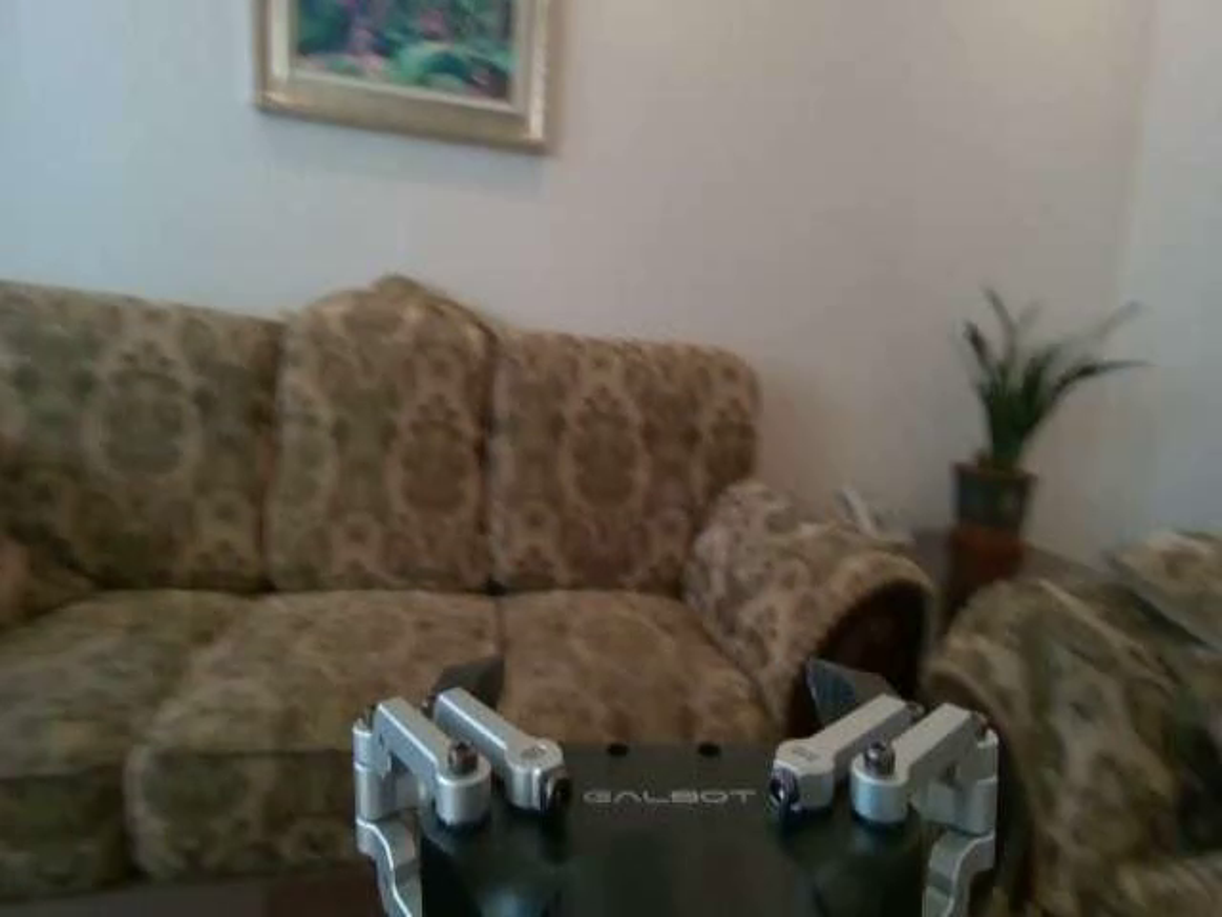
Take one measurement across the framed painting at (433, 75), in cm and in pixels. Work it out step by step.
Physical size ≈ 78.8 cm
Edge pixels: (256, 75), (548, 75)
Size in pixels = 548 - 256 = 292 px
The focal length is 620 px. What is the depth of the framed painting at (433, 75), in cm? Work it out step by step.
Depth = focal length × physical size / size in pixels = 620 × 78.8 / 292 = 167.3 cm
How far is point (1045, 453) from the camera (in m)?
2.330
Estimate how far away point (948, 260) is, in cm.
215.5
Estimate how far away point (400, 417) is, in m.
1.554
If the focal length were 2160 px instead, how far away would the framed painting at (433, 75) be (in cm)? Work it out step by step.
Depth = focal length × physical size / size in pixels = 2160 × 78.8 / 292 = 582.9 cm
